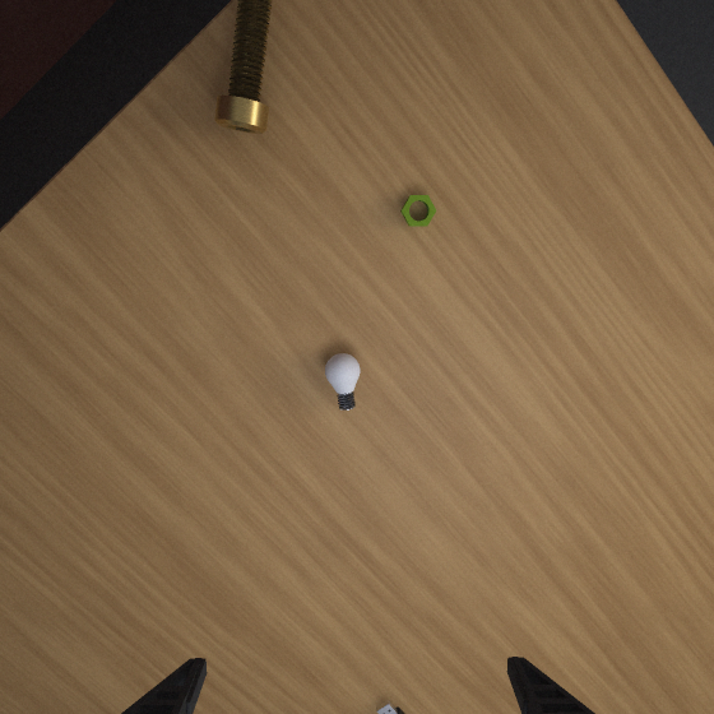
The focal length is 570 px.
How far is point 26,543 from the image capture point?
0.425 metres

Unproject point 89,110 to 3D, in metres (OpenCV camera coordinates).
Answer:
(-0.431, -0.398, 0.925)

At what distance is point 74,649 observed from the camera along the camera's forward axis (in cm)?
44.6

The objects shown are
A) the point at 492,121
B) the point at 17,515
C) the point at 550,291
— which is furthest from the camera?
the point at 17,515

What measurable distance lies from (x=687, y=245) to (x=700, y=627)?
30.0cm

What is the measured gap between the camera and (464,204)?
1.228 ft

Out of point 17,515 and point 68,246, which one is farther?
point 17,515

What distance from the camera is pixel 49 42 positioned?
0.854 meters

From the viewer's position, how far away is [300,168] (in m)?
0.368

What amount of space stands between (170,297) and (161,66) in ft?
2.296

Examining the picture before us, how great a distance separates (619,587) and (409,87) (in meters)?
0.393

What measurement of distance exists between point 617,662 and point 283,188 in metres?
0.444

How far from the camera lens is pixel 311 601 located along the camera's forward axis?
0.440 metres

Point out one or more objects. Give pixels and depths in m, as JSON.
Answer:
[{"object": "nut", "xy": [426, 203], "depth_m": 0.364}, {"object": "bulb", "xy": [343, 379], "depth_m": 0.376}, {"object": "bolt", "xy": [246, 70], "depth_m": 0.333}]

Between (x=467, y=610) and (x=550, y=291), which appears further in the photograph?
(x=467, y=610)

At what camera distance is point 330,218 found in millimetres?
375

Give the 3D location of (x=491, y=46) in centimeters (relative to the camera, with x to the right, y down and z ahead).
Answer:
(8.3, -19.1, 35.3)

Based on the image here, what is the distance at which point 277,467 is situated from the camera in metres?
0.414
